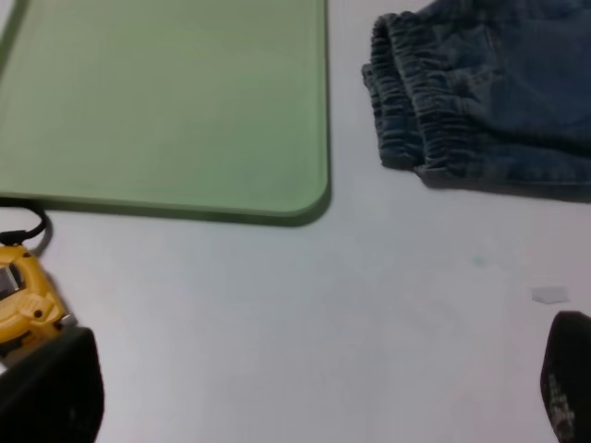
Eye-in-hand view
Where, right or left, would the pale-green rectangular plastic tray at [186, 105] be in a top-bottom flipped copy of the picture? left
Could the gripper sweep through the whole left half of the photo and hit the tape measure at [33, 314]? yes
